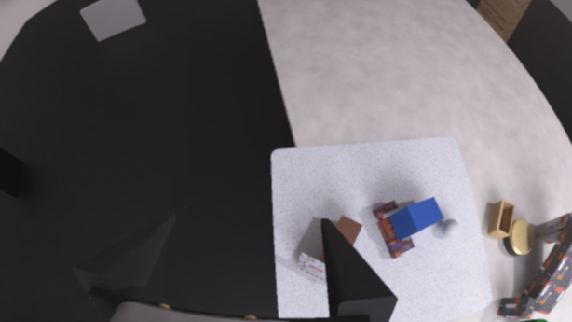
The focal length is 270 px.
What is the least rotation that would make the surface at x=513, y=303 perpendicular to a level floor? 0°
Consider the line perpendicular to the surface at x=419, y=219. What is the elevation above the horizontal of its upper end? 62°
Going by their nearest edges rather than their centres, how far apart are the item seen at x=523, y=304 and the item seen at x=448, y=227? 20.3 cm
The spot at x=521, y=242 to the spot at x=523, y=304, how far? 14.8 cm
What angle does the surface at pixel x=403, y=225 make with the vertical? 29°
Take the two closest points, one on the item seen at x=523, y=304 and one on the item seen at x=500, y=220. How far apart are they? 13.6 cm
